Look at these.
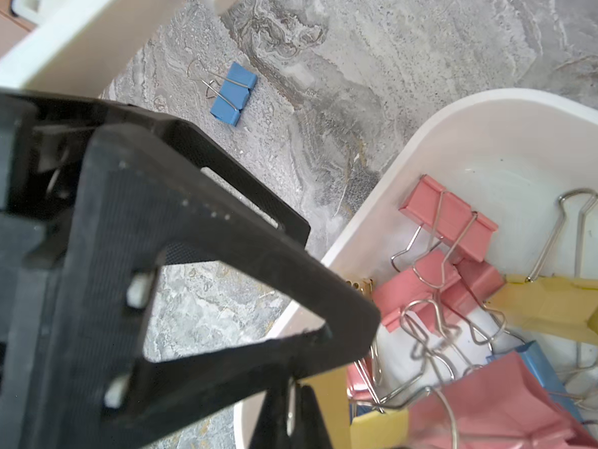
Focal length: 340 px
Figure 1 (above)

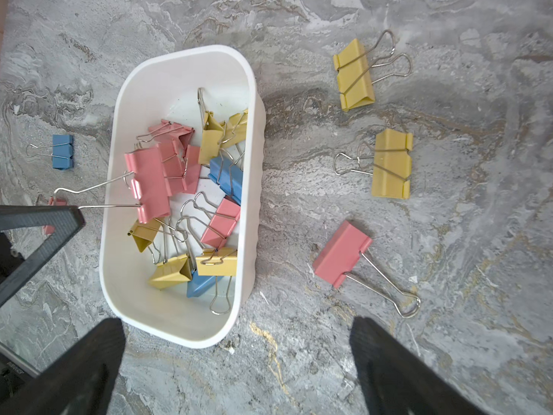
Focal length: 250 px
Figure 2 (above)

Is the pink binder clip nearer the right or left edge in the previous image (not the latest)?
right
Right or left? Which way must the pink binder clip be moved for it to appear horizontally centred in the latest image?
right
